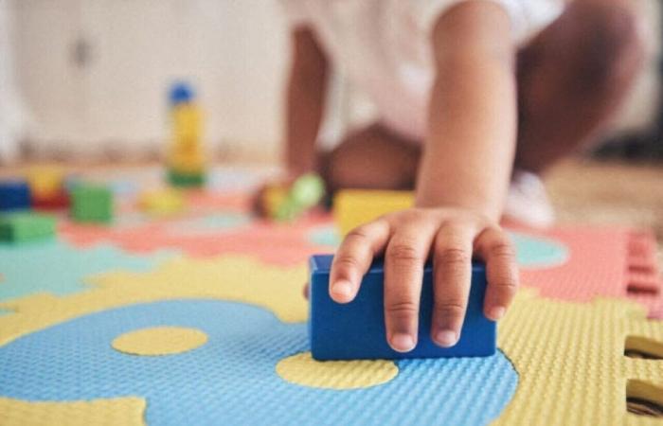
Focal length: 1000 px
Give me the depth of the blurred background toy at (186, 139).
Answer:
116 cm.
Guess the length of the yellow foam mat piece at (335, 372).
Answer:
6 cm.
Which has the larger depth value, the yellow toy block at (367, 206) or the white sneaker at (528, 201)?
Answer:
The white sneaker.
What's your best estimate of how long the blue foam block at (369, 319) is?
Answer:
9 cm.
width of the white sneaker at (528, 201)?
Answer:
5 cm.
